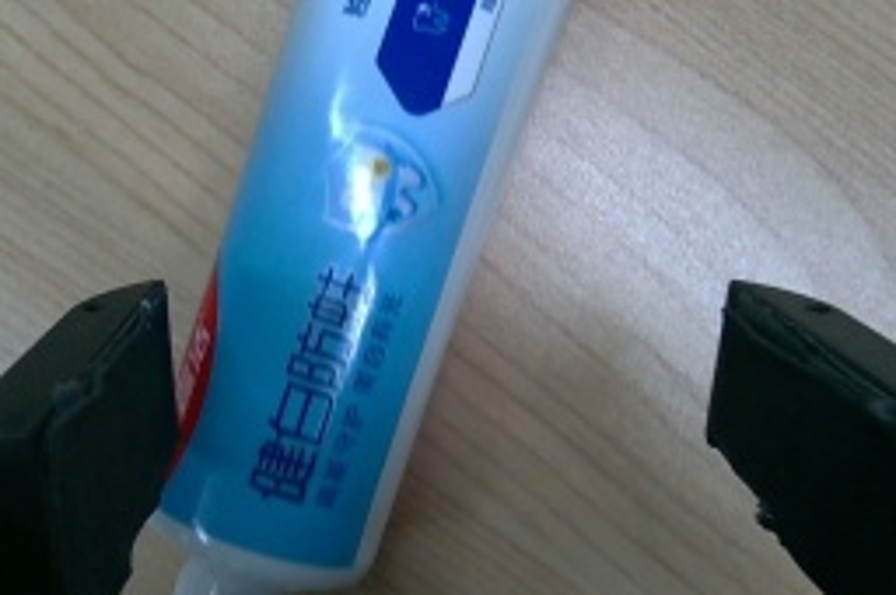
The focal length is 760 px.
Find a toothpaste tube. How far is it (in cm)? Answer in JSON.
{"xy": [390, 215], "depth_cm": 10.5}
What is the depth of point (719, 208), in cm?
13.3
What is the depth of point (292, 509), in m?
0.102
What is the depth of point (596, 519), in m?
0.134
